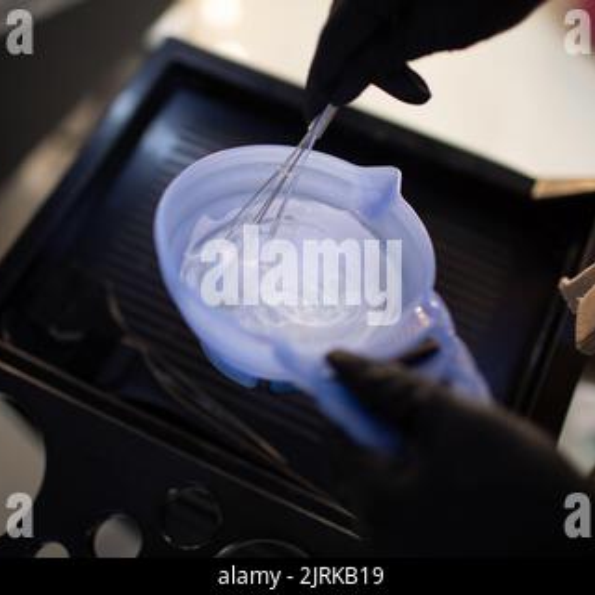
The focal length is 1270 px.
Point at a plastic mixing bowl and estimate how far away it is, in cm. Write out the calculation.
Location: (304, 331)
Opposite edges: (170, 186), (486, 395)
Span in the image = sqrt((486 - 170)^2 + (395 - 186)^2) = 379 px
Actual span: about 19.6 cm
Depth = focal length * actual span / span in the image = 1270 * 19.6 / 379 = 65.7 cm
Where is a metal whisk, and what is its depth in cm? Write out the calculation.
Location: (281, 181)
Opposite edges: (227, 238), (335, 106)
Span in the image = sqrt((335 - 227)^2 + (238 - 106)^2) = 171 px
Actual span: about 9.3 cm
Depth = focal length * actual span / span in the image = 1270 * 9.3 / 171 = 69.1 cm
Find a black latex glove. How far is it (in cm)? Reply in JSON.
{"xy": [471, 478], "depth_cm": 54.7}
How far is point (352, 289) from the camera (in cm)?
66.6
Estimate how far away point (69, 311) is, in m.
0.774
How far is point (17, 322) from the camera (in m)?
0.757
